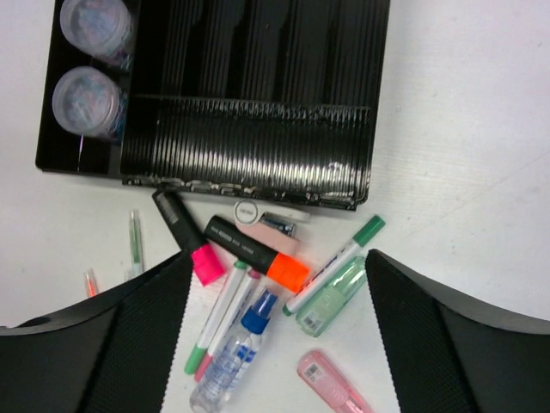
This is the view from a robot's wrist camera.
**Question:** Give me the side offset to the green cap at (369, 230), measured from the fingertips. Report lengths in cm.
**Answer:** Roughly 7.8 cm to the right for the green cap at (369, 230).

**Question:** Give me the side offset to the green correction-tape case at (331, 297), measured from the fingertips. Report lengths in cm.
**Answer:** Roughly 4.5 cm to the right for the green correction-tape case at (331, 297).

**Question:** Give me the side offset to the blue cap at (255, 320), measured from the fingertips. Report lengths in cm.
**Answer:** Roughly 2.2 cm to the left for the blue cap at (255, 320).

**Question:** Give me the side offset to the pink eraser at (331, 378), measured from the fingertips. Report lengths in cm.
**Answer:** Roughly 4.5 cm to the right for the pink eraser at (331, 378).

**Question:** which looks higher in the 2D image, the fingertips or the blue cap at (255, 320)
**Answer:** The fingertips are higher in the 2D image.

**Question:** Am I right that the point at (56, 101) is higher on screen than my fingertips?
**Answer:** Yes.

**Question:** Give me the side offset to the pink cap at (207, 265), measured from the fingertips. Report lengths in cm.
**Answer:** Roughly 6.8 cm to the left for the pink cap at (207, 265).

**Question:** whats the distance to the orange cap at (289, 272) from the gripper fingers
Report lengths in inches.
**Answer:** roughly 6.1 in

